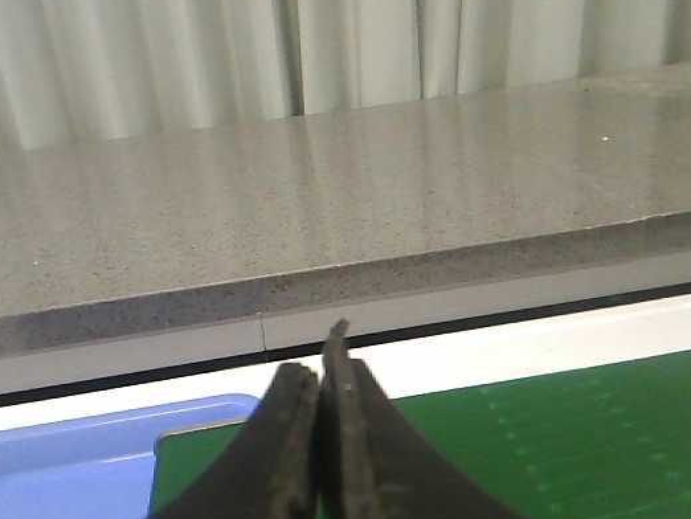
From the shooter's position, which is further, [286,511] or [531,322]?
[531,322]

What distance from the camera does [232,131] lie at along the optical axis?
114.0 cm

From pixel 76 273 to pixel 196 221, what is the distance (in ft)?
0.498

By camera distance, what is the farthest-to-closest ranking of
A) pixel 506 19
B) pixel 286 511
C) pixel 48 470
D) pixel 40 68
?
pixel 506 19 → pixel 40 68 → pixel 48 470 → pixel 286 511

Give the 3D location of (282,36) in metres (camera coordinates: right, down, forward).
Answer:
(-0.112, -0.396, 1.147)

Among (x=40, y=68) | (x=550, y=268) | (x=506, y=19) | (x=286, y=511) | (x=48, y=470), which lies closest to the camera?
(x=286, y=511)

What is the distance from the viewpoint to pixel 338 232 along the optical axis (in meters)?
0.676

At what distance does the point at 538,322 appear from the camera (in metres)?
0.659

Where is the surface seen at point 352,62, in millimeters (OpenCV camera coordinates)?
(13, -362, 1194)

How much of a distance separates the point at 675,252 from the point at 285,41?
2.498 ft

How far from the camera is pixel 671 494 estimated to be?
365 millimetres

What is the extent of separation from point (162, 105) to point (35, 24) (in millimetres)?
239

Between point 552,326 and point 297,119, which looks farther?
point 297,119

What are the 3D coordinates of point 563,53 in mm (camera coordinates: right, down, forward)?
(406, -385, 1235)

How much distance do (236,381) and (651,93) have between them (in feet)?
2.740

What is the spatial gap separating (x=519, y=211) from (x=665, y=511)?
0.372m

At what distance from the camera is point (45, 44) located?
1093mm

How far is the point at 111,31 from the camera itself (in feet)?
3.564

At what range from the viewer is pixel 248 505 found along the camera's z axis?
7.2cm

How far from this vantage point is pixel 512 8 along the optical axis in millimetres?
1223

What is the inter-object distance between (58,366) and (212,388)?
0.146 metres

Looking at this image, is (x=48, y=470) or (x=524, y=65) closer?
(x=48, y=470)

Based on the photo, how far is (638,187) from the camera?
70.1cm
